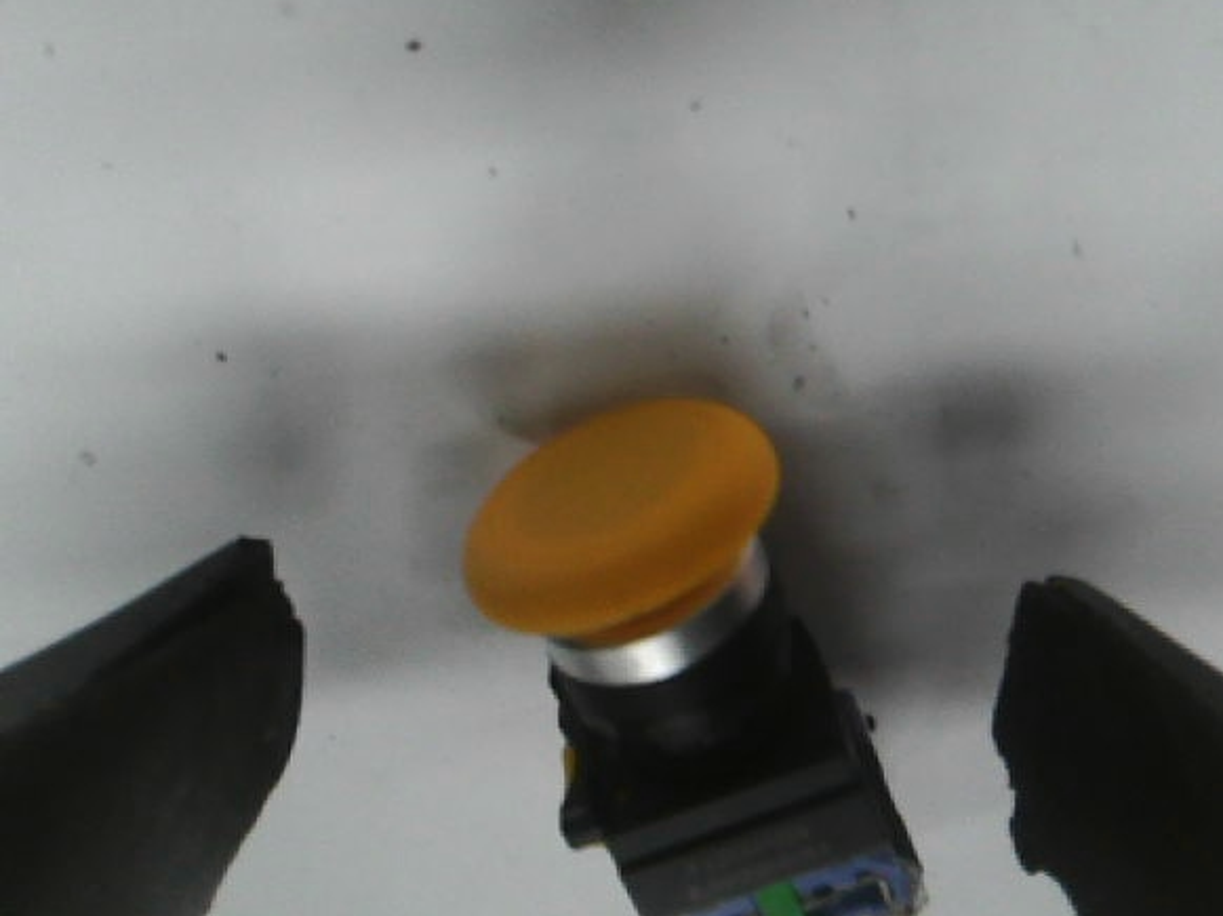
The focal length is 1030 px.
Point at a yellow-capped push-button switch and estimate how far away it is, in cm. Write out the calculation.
Location: (628, 519)
Edges: (480, 605), (769, 445)
Apparent span = √((769 - 480)² + (605 - 445)²) = 330 px
Physical span ≈ 3.7 cm
Distance = focal length × physical span / apparent span = 1030 × 3.7 / 330 = 11.5 cm
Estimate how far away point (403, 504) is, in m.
0.138
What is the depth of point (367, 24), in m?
0.118
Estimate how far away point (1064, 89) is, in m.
0.126
